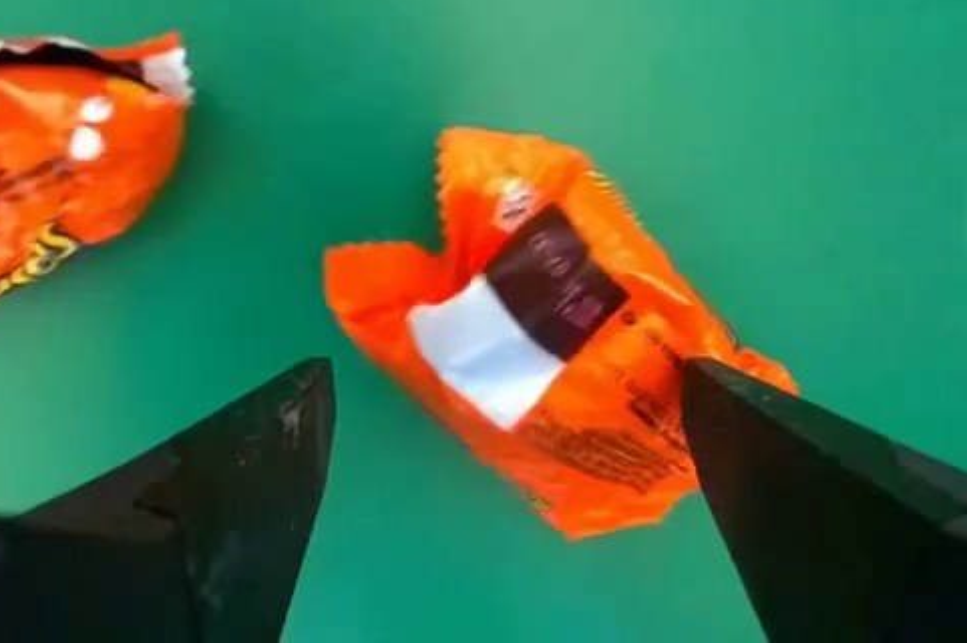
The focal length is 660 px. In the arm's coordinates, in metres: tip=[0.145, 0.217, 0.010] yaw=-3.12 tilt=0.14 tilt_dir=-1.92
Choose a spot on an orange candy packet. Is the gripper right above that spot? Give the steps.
Orange candy packet: at (555, 330)
Where the gripper would land: (515, 389)
Offset right in the image ≈ 0.005 m
Offset up in the image ≈ 0.012 m
Image right, in the arm's axes = (cos(yaw), sin(yaw)) = (cos(-3.12), sin(-3.12)) = (-1.000, -0.022)
Image up, in the arm's axes = (-sin(yaw), cos(yaw)) = (0.022, -1.000)
Move = offset right × image right + offset up × image up = 0.005 × (-1.000, -0.022) + 0.012 × (0.022, -1.000) = (-0.005, -0.012) m
Target = tip + move = (0.145, 0.217) + (-0.005, -0.012) = (0.140, 0.205) m
Length of the move = √((-0.005)² + (-0.012)²) = 0.013 m
Lined up (within 0.02 m)? 0.013 < 0.02, so yes
